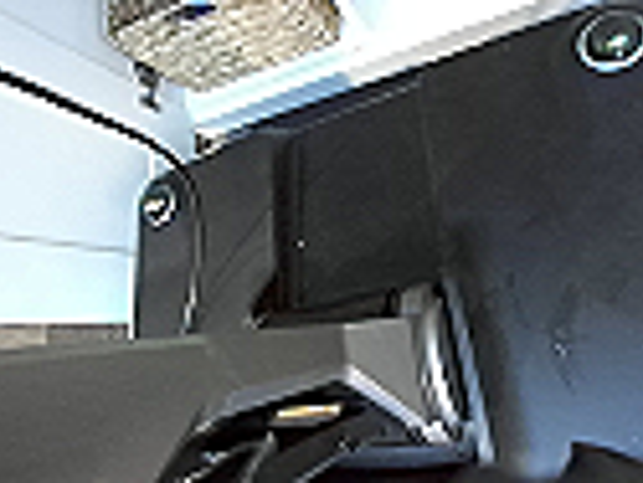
[request] Give the depth of the woven basket located at (213, 33) relative to the camera.
[reply] The depth is 686 mm.
[request] Is it the case that the spot at (69, 238) lies farther from the camera than the spot at (444, 110)? Write 1 for yes and 0 for no.
[reply] 1
[request] How far is the spot at (496, 28) beyond the spot at (12, 434) as seen from the camera?
[reply] Roughly 565 mm farther from the camera.
[request] Would you say the spot at (506, 89) is behind the spot at (213, 228), depth-wise, from the camera's view? Write 1 for yes and 0 for no.
[reply] 0
[request] How far off is the spot at (285, 161) from whoever took this picture?
[reply] Roughly 564 mm from the viewpoint.
